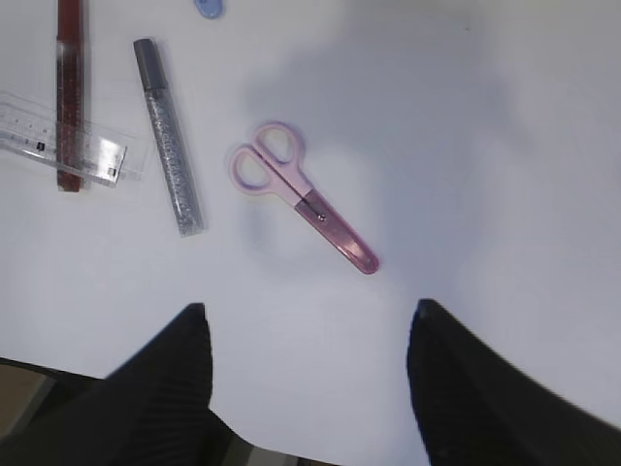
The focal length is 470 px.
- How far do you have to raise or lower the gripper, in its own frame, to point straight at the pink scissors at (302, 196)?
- down 4.6cm
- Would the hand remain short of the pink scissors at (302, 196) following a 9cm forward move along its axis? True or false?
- true
